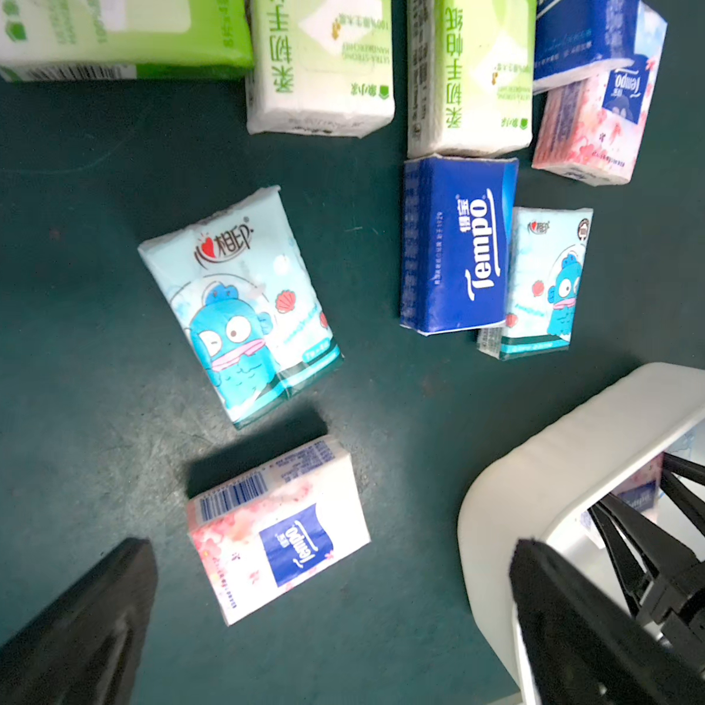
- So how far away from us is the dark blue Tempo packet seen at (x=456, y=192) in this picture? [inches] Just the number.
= 6.7
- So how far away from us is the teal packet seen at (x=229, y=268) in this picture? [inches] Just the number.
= 5.4
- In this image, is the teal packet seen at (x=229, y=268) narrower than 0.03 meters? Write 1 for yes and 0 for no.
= 0
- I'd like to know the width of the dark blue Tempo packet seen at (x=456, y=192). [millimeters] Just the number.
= 49
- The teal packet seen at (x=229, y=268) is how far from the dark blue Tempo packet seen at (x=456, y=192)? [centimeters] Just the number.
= 10.1
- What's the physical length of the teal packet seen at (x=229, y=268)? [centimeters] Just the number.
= 7.0
